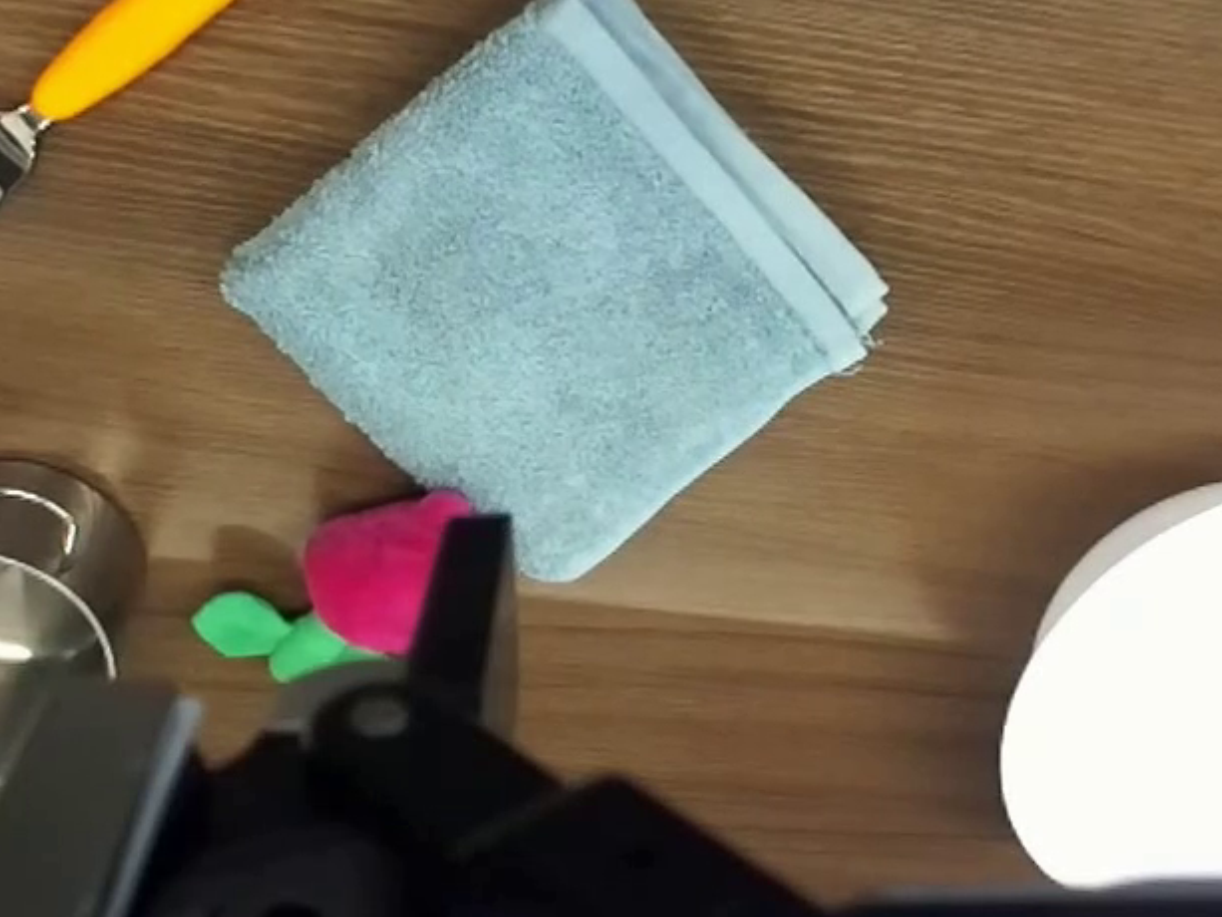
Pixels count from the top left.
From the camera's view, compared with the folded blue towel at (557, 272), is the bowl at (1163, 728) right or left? right
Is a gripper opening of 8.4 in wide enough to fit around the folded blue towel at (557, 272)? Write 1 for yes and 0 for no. 1
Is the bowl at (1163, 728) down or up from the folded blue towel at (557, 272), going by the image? down
